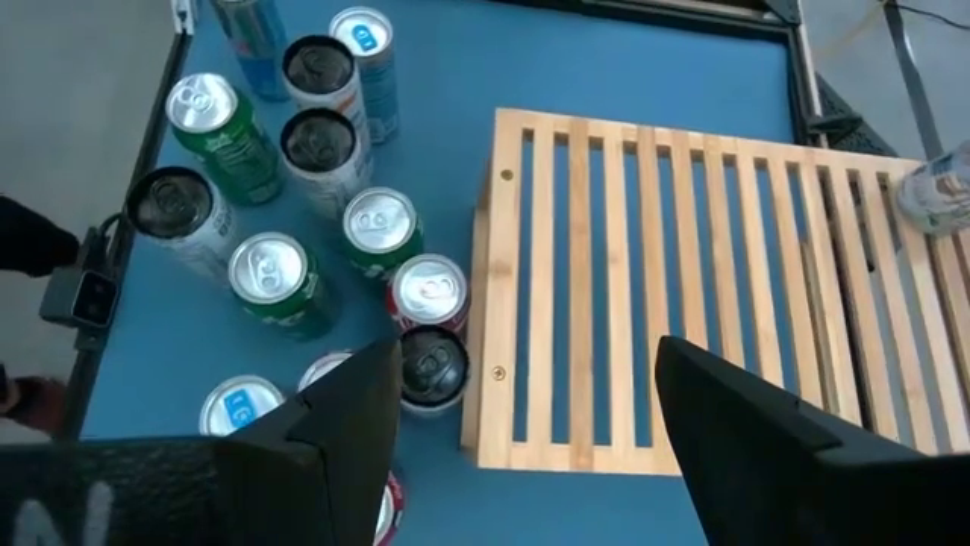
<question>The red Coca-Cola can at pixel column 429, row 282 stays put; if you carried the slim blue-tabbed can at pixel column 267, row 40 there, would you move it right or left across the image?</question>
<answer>right</answer>
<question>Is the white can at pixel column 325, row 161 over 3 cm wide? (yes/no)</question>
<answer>yes</answer>
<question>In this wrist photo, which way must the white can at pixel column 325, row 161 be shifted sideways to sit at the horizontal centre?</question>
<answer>right</answer>
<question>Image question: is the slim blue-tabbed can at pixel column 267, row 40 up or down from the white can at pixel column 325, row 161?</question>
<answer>up</answer>
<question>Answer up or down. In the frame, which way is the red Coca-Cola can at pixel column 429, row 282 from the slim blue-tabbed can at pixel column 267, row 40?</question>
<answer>down</answer>
